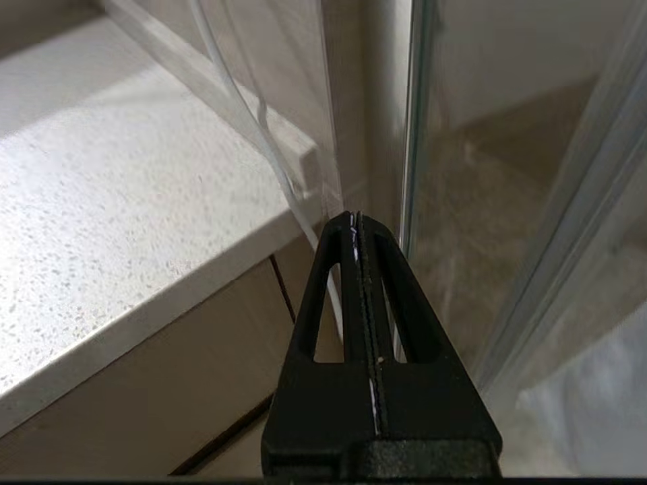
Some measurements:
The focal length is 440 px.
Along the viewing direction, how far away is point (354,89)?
28.5 centimeters.

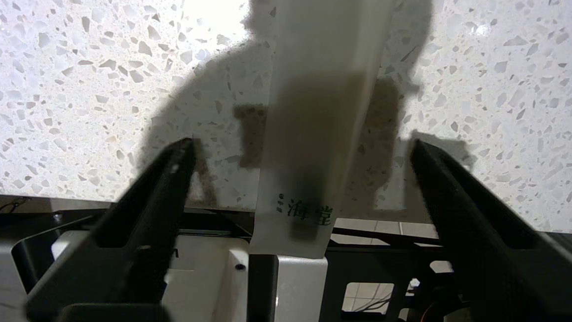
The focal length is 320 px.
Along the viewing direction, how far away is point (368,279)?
35.0 centimeters.

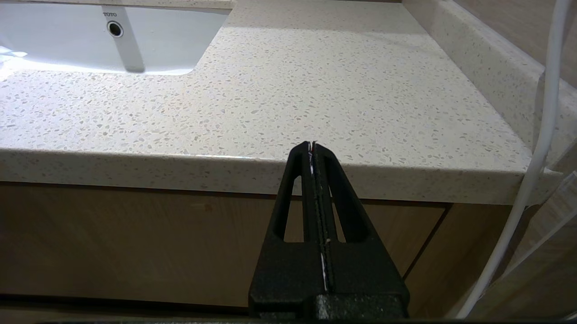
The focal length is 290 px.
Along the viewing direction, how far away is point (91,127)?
24.2 centimeters.

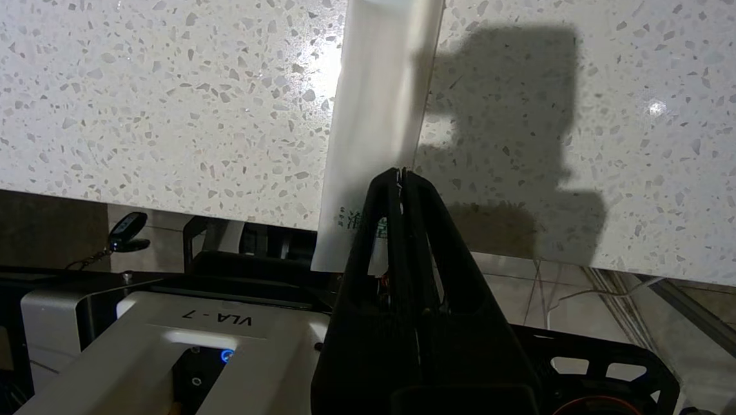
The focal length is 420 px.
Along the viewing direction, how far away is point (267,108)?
18.7 centimeters.

